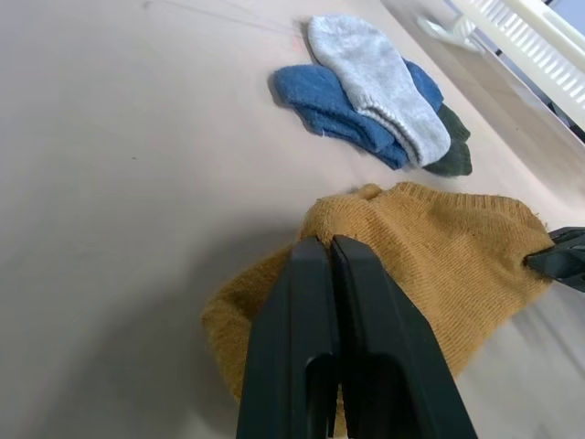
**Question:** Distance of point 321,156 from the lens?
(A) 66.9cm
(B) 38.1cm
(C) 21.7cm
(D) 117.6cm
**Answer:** (C) 21.7cm

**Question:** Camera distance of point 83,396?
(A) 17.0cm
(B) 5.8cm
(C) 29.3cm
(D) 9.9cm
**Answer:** (D) 9.9cm

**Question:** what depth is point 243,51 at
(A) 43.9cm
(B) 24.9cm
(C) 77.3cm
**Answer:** (B) 24.9cm

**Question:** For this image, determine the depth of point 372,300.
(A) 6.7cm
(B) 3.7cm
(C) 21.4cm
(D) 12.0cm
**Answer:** (A) 6.7cm

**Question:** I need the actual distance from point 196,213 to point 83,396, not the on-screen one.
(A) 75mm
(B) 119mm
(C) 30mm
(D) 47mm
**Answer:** (A) 75mm

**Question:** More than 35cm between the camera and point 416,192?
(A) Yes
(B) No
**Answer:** (B) No

